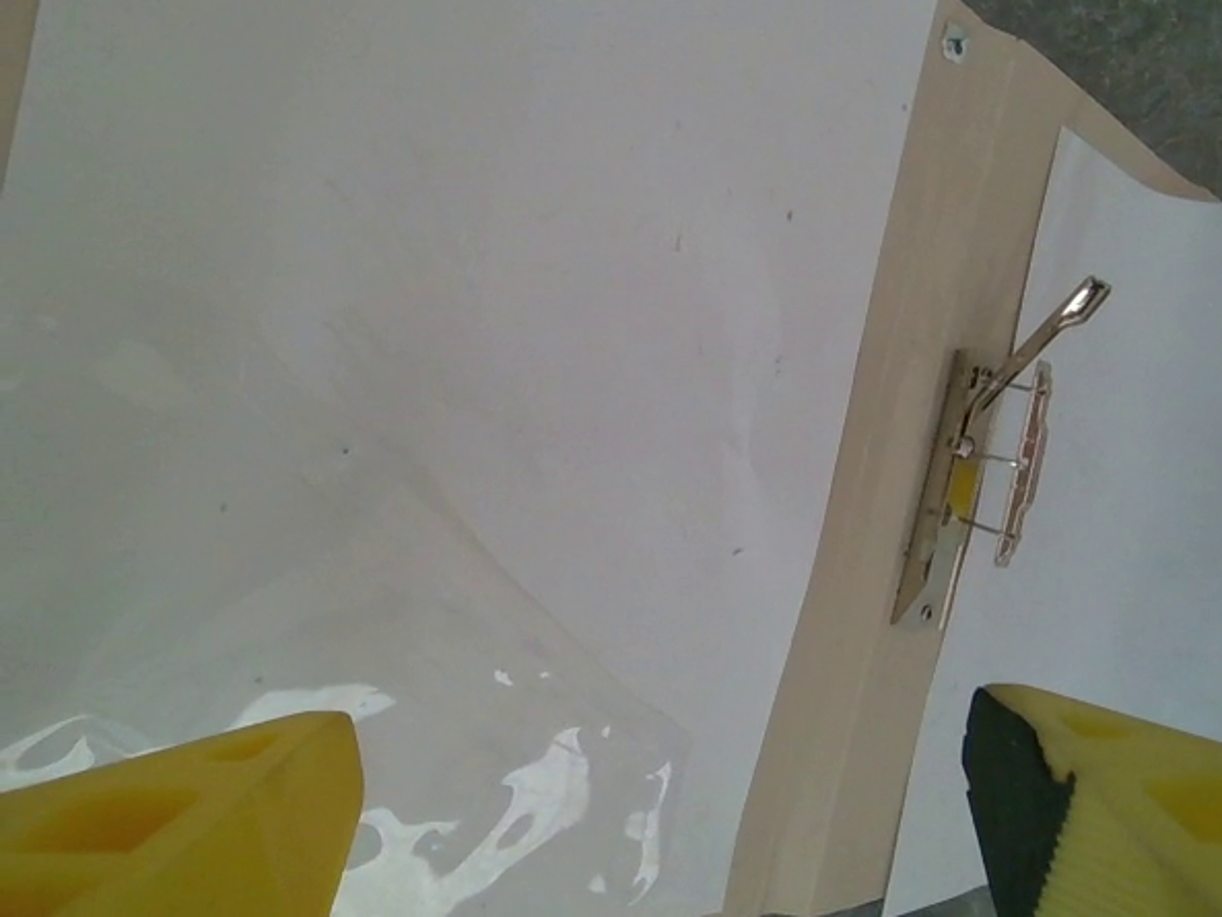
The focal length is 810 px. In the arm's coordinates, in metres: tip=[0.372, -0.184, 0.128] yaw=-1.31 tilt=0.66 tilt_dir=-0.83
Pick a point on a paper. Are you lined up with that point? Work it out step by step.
Paper: at (1142, 602)
Where the gripper would land if lowered vertically: (387, 517)
Error right in the image ~ 0.340 m
Error up in the image ~ -0.097 m
Image right, in the arm's axes = (cos(yaw), sin(yaw)) = (cos(-1.31), sin(-1.31)) = (0.258, -0.966)
Image up, in the arm's axes = (-sin(yaw), cos(yaw)) = (0.966, 0.258)
Move = error right * image right + error up * image up = 0.340 * (0.258, -0.966) + (-0.097) * (0.966, 0.258) = (-0.006, -0.353) m
Goal = tip + move = (0.372, -0.184) + (-0.006, -0.353) = (0.366, -0.537) m
Length of the move = sqrt((-0.006)**2 + (-0.353)**2) = 0.353 m
Lined up (within 0.02 m)? 0.353 >= 0.02, so no
